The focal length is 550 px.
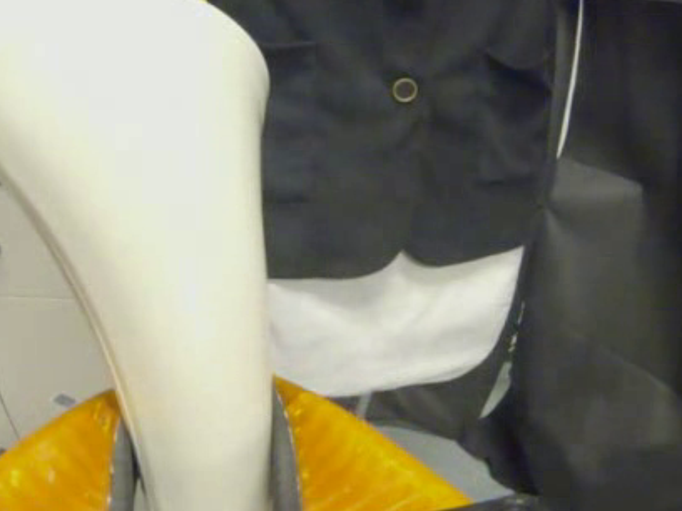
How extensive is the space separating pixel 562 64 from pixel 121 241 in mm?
1205

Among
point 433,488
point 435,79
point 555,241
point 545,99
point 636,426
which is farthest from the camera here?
point 555,241

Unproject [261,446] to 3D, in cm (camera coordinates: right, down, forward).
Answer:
(-1.6, 5.0, 11.7)

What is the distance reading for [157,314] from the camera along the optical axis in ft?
0.364

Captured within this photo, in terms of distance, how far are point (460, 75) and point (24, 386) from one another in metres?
0.659

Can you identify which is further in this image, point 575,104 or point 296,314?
point 575,104

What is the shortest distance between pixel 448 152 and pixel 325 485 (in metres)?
0.459

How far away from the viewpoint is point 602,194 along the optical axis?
1.096m

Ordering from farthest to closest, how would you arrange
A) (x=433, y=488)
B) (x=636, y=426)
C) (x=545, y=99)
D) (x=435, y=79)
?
1. (x=636, y=426)
2. (x=545, y=99)
3. (x=435, y=79)
4. (x=433, y=488)

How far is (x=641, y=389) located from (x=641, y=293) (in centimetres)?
23.4

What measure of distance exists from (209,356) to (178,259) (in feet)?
0.082

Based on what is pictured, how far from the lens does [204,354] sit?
0.372 ft

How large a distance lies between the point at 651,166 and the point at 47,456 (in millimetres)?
1134

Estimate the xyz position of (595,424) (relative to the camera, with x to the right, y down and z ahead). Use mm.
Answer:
(607, 455, 1111)

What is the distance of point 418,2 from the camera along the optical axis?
440mm

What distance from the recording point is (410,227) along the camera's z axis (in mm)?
540

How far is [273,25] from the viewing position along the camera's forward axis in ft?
1.380

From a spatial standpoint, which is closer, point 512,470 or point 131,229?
point 131,229

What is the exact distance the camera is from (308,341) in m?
0.587

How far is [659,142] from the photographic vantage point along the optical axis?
92.8 cm

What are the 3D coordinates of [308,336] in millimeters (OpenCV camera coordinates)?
(-32, 100, 582)

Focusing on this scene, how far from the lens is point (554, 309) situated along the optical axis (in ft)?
4.103

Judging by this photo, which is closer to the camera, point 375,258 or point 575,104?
point 375,258
